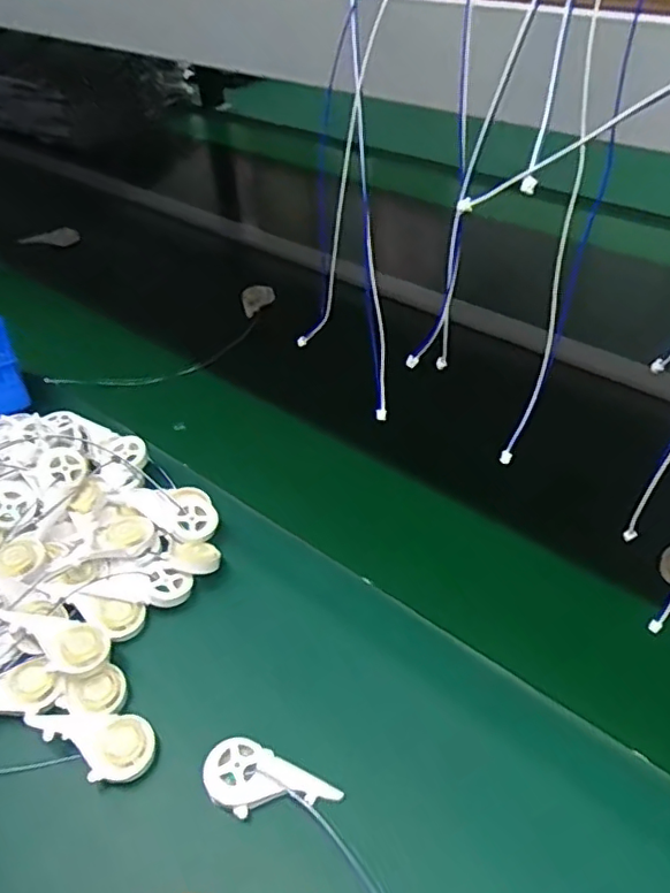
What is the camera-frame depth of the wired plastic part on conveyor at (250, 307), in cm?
86.8
